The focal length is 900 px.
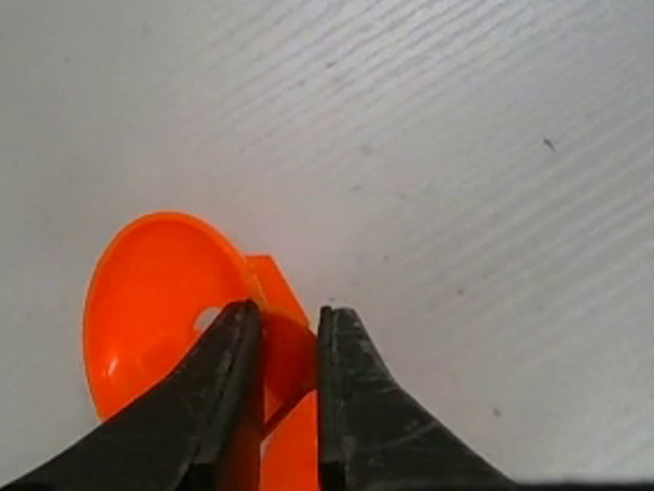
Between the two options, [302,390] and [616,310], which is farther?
[616,310]

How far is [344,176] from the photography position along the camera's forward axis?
19.9 cm

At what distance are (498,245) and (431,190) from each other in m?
0.019

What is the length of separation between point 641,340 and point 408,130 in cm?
6.9

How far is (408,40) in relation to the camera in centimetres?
19.7

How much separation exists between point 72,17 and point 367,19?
6.5cm

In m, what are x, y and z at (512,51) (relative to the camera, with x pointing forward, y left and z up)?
(0.197, -0.041, 0.042)

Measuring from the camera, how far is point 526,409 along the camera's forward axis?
0.202 m

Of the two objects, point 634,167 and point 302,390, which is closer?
point 302,390

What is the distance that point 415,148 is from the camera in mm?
199

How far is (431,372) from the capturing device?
202 mm

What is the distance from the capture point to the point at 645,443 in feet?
0.661

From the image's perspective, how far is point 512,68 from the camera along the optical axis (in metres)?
0.197

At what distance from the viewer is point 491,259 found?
200 mm

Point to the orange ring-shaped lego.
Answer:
(157,307)

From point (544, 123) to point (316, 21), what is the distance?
0.180 feet

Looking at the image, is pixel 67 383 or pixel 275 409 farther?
pixel 67 383

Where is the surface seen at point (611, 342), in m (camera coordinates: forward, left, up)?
(0.200, -0.063, -0.021)
